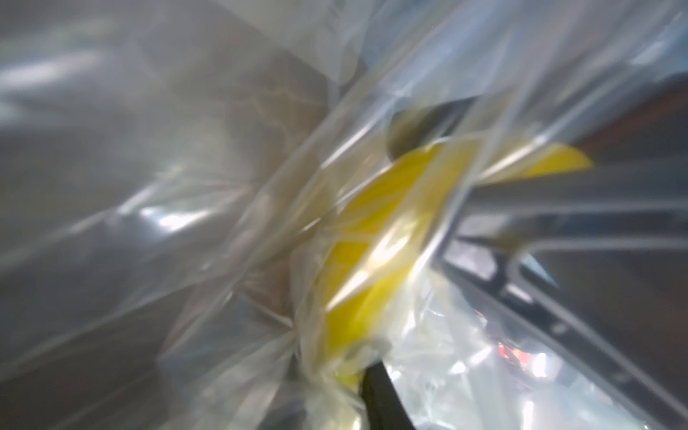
> What's the distance to pixel [391, 373] from the camera position (cm)? No need to be exact.
The range from the camera to pixel [391, 373] is 14 cm.
> Range to pixel [312, 363] (cm)? No need to be exact.
Pixel [312, 363] appears at a camera distance of 9 cm.
> How far is pixel [391, 373] from pixel [381, 358] (cm)? No need to be exact.
The distance of pixel [391, 373] from pixel [381, 358] is about 8 cm.
> please estimate depth for pixel [381, 358]
(Unit: cm) No need to be exact.
The distance from the camera to pixel [381, 358] comes out to 8 cm.
